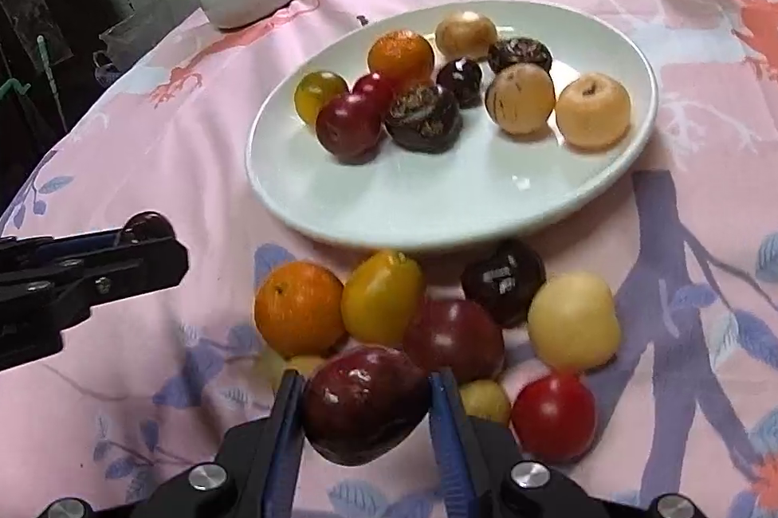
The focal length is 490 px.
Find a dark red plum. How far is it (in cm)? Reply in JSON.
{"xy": [366, 406], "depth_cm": 10.8}
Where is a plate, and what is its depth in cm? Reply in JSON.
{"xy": [457, 210], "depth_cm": 25.0}
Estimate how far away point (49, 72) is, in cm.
142.7
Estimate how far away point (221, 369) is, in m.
0.237
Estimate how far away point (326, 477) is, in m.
0.186
